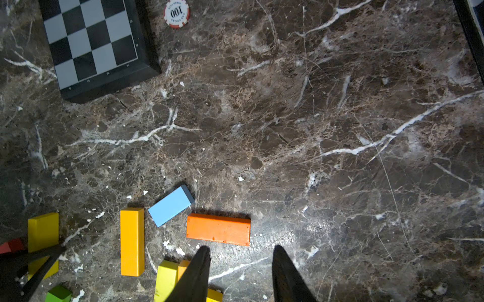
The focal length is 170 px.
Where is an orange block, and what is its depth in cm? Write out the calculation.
Position in the image: (218, 229)
Opposite edges: (186, 225), (250, 232)
Size in the image = sqrt((250 - 186)^2 + (232 - 225)^2) = 64 px
Physical size: about 8.8 cm
Distance from the camera = focal length * physical size / size in the image = 170 * 8.8 / 64 = 23.4 cm
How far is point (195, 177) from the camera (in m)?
0.247
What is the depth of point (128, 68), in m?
0.228
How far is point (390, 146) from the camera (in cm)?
21.6
